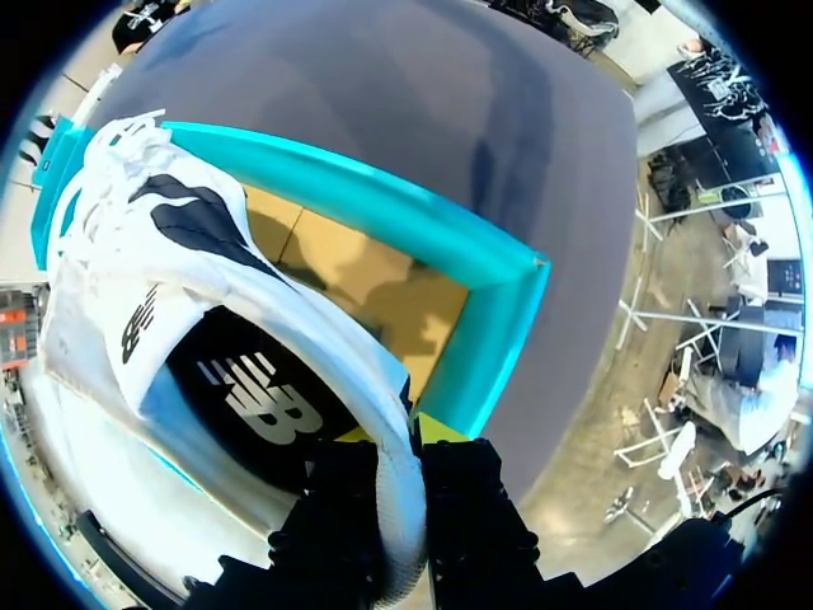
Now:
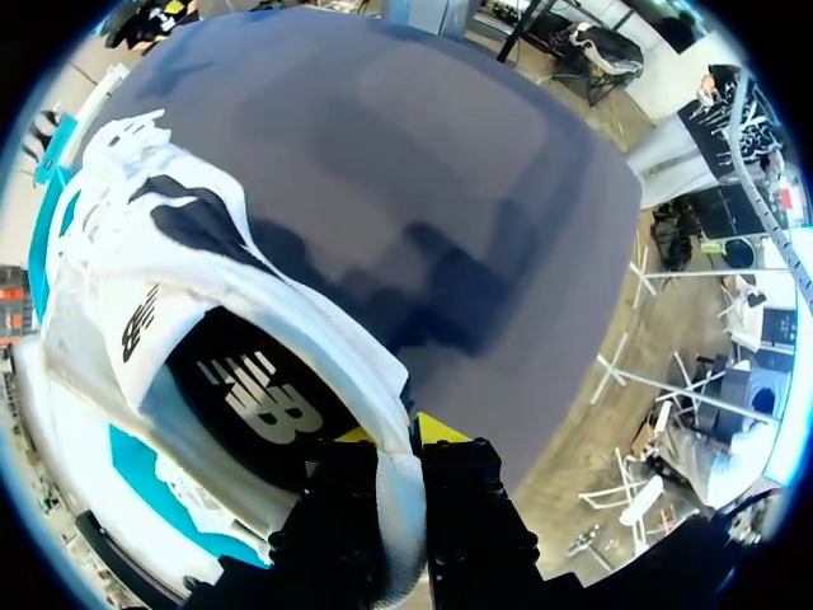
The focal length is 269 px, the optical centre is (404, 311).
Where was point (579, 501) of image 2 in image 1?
[615, 459]
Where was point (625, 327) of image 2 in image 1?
[638, 271]
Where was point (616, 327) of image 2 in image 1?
[630, 273]
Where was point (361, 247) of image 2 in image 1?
[408, 111]
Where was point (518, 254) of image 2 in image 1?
[544, 126]
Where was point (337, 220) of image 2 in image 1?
[382, 94]
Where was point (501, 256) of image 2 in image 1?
[530, 125]
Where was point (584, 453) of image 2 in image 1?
[616, 404]
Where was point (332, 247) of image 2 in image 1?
[380, 111]
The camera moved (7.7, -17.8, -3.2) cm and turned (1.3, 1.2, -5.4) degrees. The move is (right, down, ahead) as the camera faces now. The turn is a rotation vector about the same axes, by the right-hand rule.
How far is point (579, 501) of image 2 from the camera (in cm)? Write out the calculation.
In image 1: (615, 459)
Lens distortion: too large to triangulate
Depth ≈ 126.0 cm
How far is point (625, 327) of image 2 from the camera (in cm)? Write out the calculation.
In image 1: (638, 271)
Lens distortion: too large to triangulate
Depth ≈ 121.8 cm
